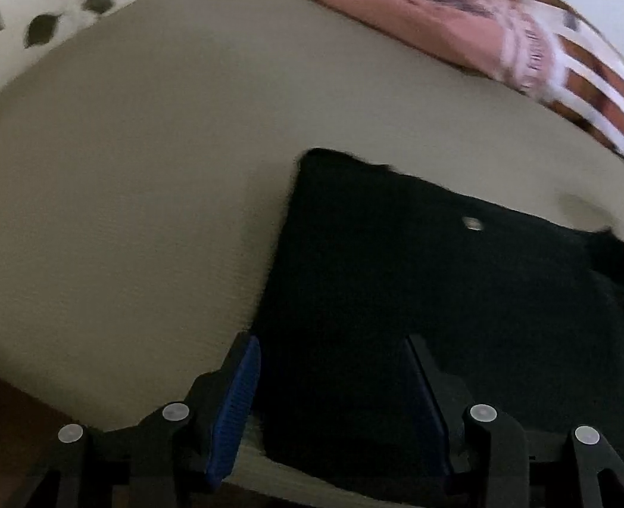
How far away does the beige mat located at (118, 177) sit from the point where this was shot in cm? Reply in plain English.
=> Roughly 21.3 centimetres.
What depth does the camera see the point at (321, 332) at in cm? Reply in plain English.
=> About 15.2 centimetres from the camera.
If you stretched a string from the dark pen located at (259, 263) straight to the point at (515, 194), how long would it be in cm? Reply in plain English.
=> I can't tell, because I don't see any dark pen.
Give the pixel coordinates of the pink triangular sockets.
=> I'd need a view that shows the pink triangular sockets, and this one doesn't.
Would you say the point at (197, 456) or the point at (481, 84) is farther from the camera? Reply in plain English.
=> Looks like the point at (481, 84).
